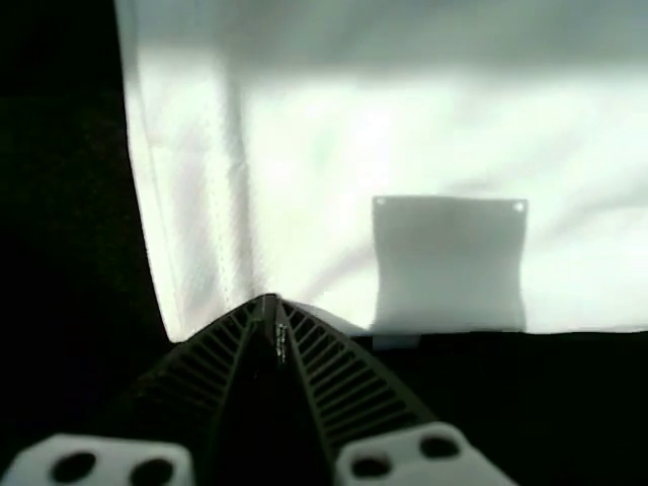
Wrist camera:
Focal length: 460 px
Q1. What is the Euclidean distance between the surface at (x=357, y=59) and the surface at (x=132, y=457) (mm)? Roughly is fine.
A1. 95 mm

Q2. Estimate the distance from the camera to the surface at (x=34, y=156). Answer in mm. Roughly is fine.
A2. 123 mm

Q3. Checking: how far is the surface at (x=142, y=276) from my camera right now (mm)? Roughly is fine.
A3. 138 mm

Q4. Is the surface at (x=357, y=59) less than 140 mm out from the lens? Yes or no?
A4. Yes

Q5. distance from camera to the surface at (x=313, y=335) (mm)? Roughly is fine.
A5. 114 mm

Q6. depth of the surface at (x=509, y=280)
Answer in mm. Roughly is fine.
A6. 131 mm

Q7. the depth at the surface at (x=132, y=457) (mm)? Roughly is fine.
A7. 72 mm

Q8. Could you tell me how far apart the surface at (x=319, y=183) and the surface at (x=34, y=156) really are (mm)? Roughly is fine.
A8. 76 mm

